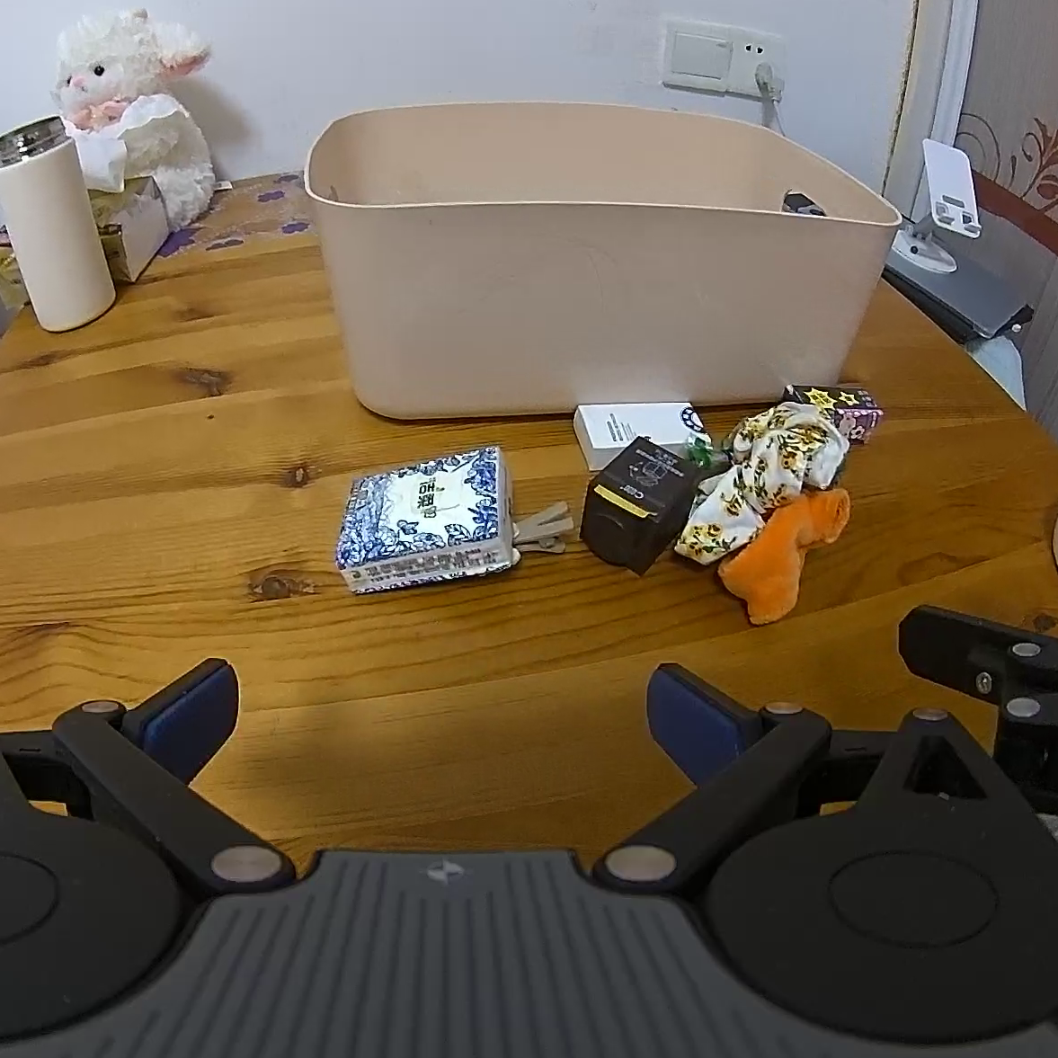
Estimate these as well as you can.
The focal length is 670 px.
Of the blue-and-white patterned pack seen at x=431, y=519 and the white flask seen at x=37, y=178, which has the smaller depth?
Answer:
It's the blue-and-white patterned pack.
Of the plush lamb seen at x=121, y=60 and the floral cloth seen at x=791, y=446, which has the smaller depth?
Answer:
It's the floral cloth.
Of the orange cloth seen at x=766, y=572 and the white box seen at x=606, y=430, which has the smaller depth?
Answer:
It's the orange cloth.
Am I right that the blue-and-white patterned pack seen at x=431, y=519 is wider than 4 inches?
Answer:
no
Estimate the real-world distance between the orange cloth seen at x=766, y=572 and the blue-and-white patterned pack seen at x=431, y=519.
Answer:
About 12.6 centimeters, straight-line.
